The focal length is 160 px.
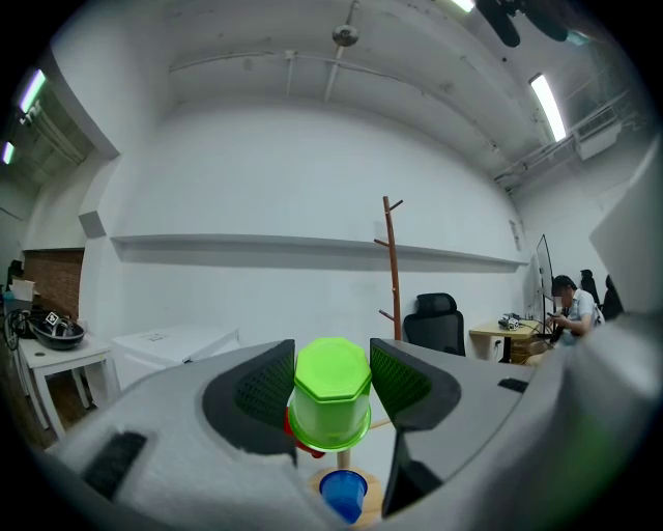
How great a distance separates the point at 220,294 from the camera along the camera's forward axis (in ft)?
2.655

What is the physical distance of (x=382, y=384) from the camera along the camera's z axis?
75 mm

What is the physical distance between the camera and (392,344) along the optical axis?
3.19 inches

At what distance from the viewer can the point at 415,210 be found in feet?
3.562

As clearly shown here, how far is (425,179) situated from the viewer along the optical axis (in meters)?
1.195

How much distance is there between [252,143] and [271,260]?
0.876m

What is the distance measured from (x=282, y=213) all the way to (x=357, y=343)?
92.6 cm

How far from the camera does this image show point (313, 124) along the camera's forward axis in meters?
1.041

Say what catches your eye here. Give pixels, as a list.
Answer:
- green cup [332,397]

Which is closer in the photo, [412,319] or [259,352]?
[259,352]

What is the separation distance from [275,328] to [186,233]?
752 millimetres

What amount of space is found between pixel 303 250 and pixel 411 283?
844mm

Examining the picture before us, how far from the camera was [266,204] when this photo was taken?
834 mm

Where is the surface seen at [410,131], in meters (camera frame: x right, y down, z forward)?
(0.902, -1.512, 1.347)

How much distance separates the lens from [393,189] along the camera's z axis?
1.069 metres

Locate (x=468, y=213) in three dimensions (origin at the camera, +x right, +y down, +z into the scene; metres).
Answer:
(1.451, -0.538, 1.297)

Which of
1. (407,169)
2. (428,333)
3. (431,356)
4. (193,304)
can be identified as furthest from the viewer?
(407,169)

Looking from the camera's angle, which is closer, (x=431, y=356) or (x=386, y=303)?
(x=431, y=356)
